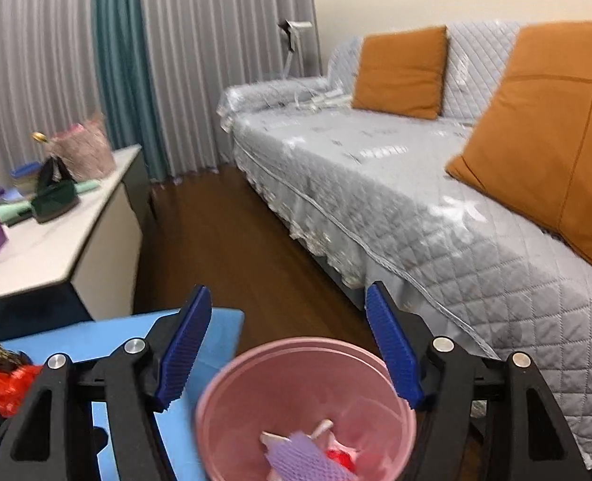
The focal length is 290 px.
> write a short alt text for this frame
A gripper's two dark jaws reach over a pink bin with a few scraps in it, beside a grey quilted sofa in a living room.
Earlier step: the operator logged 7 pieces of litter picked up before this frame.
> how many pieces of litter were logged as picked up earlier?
7 pieces
> Say the depth of the pink trash bin at (305, 422).
448 mm
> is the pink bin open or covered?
open, no lid on
> How much deeper does the spot at pixel (178, 115) sit in the image than the grey quilted sofa at (430, 219)?
1469 mm
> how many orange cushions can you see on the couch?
There are two orange cushions.
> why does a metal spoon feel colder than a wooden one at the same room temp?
Metal conducts heat away from your hand faster than wood does.
> From where the camera stands, is the spot at pixel (245, 138) or the spot at pixel (285, 371) closer?
The spot at pixel (285, 371)
